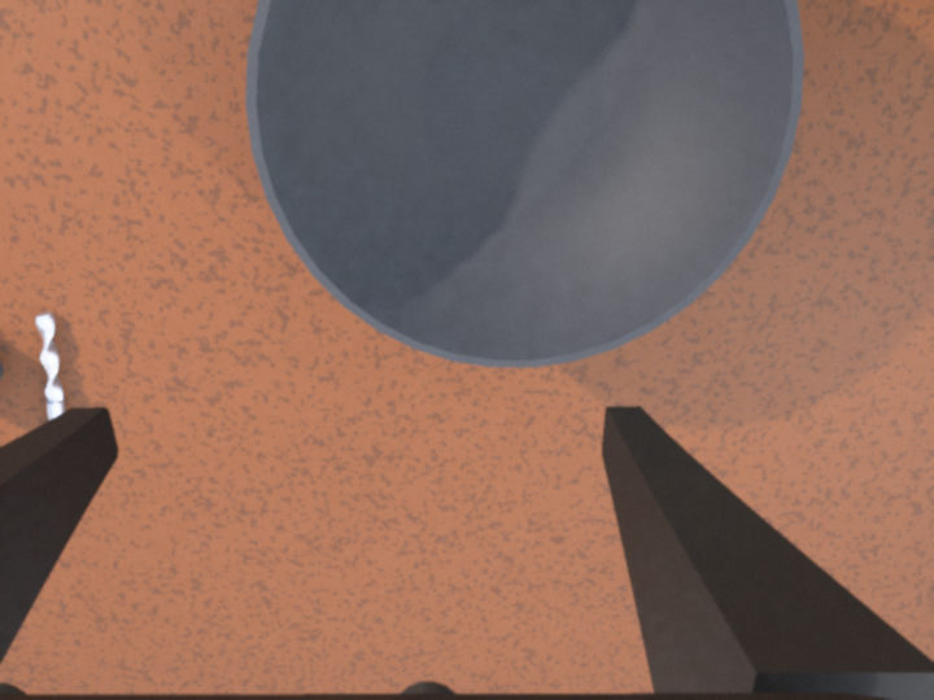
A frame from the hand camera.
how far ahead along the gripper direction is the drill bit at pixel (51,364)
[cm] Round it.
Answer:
That'd be 15 cm.
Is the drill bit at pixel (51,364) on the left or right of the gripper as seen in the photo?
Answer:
Left, no doubt.
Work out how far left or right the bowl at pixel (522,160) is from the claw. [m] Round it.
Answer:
Looks like 0.04 m right.
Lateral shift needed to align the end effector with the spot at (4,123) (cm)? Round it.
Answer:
Roughly 15 cm left.
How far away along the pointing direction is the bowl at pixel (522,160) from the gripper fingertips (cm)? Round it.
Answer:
Around 15 cm to go.
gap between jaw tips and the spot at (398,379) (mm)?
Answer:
Around 179 mm to the spot at (398,379).
